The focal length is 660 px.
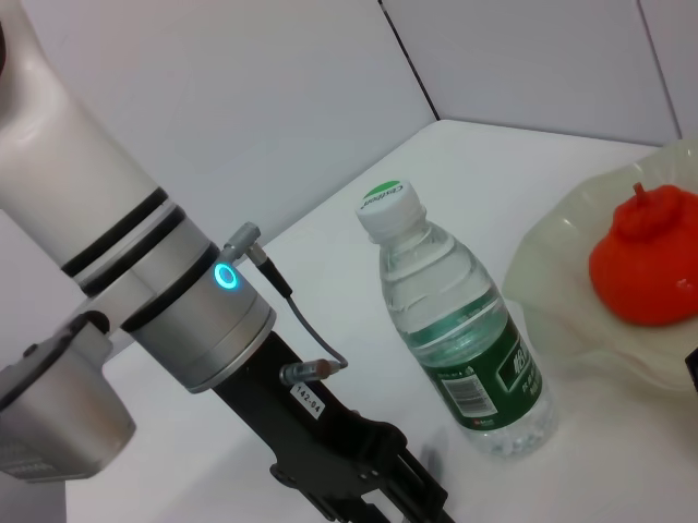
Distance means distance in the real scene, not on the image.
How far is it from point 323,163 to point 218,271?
0.573m

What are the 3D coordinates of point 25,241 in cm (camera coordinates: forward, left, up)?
(76.4, 37.8, 2.5)

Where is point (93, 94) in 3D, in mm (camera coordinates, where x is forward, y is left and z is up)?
(744, 294, 189)

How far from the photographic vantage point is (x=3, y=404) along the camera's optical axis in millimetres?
246

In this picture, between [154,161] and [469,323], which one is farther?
[154,161]

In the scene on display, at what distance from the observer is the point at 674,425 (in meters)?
0.359

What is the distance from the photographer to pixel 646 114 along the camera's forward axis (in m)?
0.567

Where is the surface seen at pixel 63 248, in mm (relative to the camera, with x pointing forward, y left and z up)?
(286, 125, 6)

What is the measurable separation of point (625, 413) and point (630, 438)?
0.061 ft

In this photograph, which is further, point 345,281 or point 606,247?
point 345,281

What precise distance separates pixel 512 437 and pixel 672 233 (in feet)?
0.507

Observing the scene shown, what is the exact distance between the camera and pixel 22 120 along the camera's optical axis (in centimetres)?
27.1

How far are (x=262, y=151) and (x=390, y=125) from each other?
0.592 ft

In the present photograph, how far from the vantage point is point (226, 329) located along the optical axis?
0.313 m

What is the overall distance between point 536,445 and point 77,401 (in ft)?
0.840

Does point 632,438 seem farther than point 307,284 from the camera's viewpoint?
No

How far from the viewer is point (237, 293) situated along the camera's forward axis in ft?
1.051

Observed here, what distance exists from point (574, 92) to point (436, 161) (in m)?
0.207

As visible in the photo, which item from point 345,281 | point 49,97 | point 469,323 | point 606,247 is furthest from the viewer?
point 345,281

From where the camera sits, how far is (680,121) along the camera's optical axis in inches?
21.26

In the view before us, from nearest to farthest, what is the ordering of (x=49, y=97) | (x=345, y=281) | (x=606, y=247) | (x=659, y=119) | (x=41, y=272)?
(x=49, y=97), (x=606, y=247), (x=659, y=119), (x=345, y=281), (x=41, y=272)

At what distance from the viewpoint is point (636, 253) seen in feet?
1.327

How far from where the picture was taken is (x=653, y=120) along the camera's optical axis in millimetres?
563
